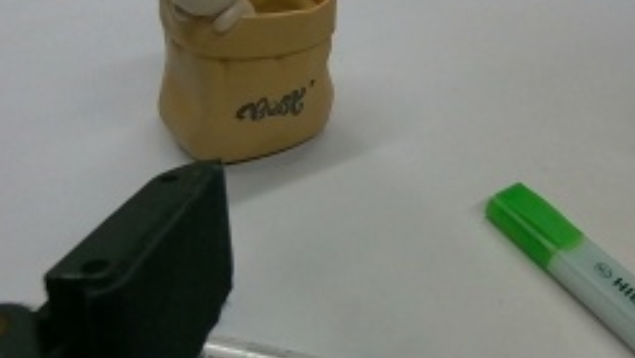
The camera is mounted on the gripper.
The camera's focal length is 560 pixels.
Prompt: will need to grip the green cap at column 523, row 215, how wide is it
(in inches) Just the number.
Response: 1.0

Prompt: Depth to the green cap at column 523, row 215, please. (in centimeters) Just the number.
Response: 24.9

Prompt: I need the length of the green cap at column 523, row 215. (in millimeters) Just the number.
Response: 37

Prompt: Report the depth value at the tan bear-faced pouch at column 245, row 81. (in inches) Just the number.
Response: 9.4

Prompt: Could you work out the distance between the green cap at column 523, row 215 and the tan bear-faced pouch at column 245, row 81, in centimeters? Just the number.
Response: 13.5

